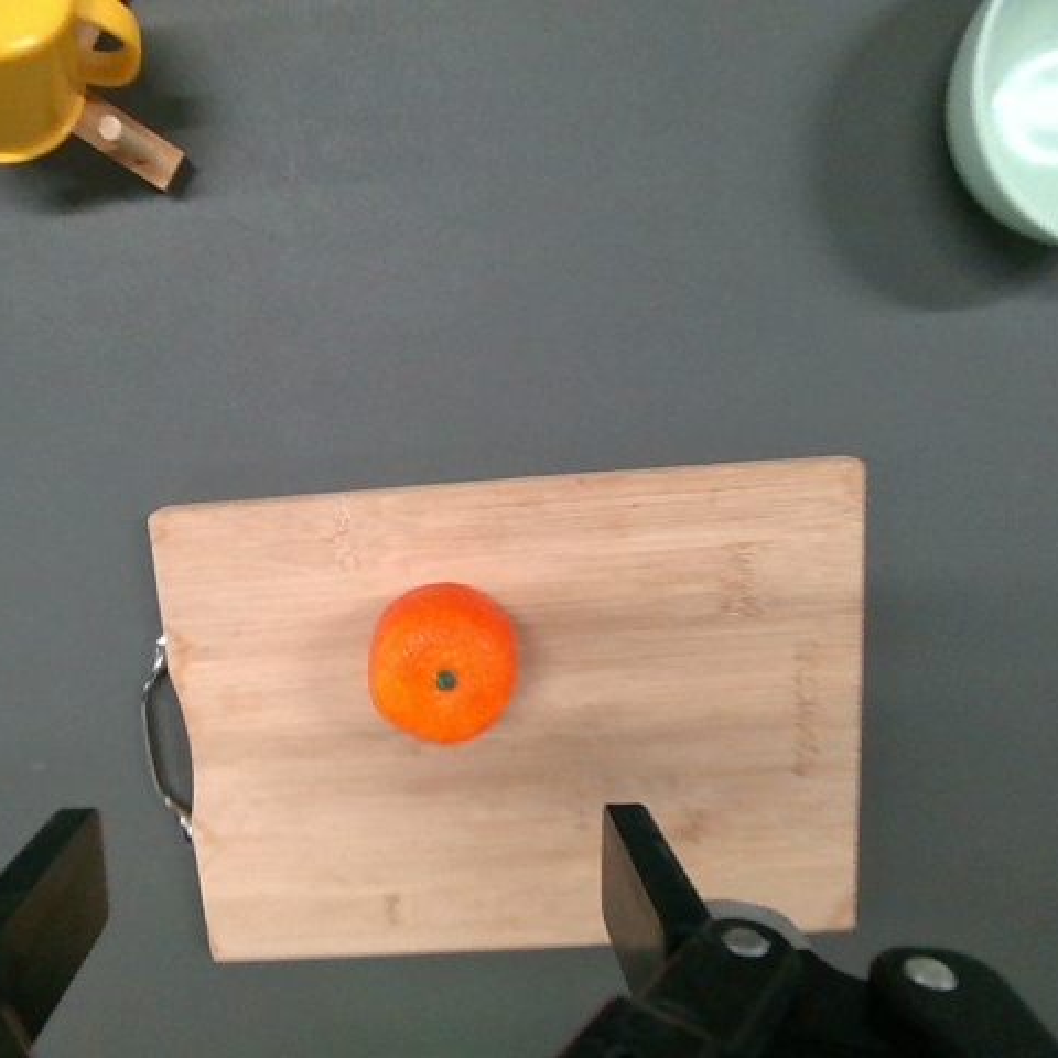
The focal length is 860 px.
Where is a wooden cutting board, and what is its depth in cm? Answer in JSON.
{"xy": [622, 730], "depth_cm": 41.1}
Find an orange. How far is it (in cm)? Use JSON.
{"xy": [446, 662], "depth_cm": 35.2}
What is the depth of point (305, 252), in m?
0.388
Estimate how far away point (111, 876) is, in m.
0.448
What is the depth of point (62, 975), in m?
0.133
